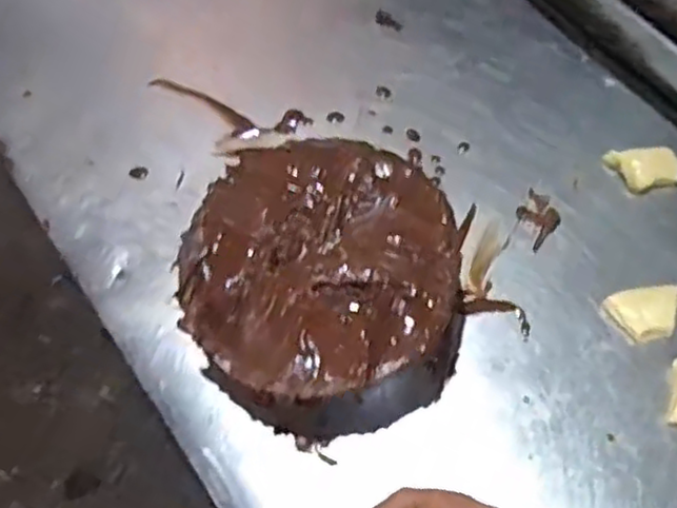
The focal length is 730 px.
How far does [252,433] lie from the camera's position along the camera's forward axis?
500 millimetres

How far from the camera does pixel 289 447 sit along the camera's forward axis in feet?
1.62

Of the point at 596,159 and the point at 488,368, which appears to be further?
the point at 596,159

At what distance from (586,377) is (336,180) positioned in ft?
0.72

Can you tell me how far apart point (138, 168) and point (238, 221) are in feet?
0.45

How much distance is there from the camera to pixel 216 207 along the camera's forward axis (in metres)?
0.51

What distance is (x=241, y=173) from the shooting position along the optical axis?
1.696 feet

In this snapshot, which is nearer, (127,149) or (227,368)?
(227,368)

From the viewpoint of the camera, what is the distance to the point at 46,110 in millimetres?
622

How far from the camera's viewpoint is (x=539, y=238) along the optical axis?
1.806 ft

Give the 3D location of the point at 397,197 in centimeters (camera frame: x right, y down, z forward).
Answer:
(4.0, -3.8, 49.4)

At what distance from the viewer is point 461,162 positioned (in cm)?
58.7

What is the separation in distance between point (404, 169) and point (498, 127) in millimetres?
139

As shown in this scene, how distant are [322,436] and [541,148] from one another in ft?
0.95

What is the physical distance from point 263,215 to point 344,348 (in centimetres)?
11.0

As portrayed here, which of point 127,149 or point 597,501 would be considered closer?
point 597,501

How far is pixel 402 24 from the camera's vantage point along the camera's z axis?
645mm

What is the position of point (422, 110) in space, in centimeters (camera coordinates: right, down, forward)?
(7.1, -12.0, 61.3)

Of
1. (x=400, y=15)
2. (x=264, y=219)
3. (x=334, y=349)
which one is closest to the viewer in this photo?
(x=334, y=349)

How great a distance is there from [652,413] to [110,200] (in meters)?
0.43

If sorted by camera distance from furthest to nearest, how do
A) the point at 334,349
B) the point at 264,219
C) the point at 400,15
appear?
the point at 400,15, the point at 264,219, the point at 334,349

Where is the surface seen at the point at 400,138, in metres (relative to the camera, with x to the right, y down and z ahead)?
(0.051, -0.094, 0.599)

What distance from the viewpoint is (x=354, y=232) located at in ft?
1.58
